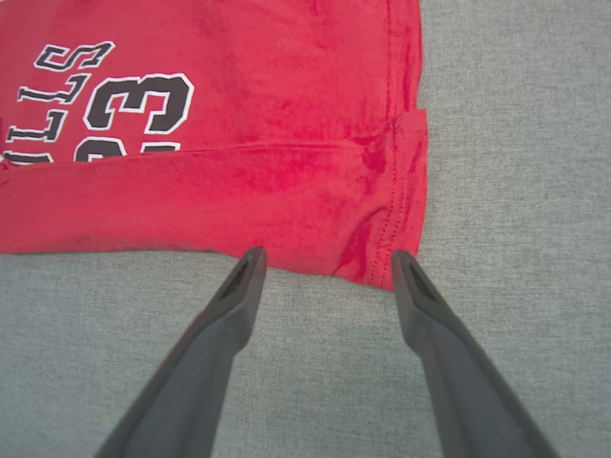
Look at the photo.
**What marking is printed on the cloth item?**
Black letters and numbers outlined in white

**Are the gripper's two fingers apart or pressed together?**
The two fingers are apart, with a gap between them.

**What distance separates the surface at (x=558, y=374) from the garment at (x=259, y=184)?**
about 17.2 centimetres

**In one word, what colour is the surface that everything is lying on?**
Grey

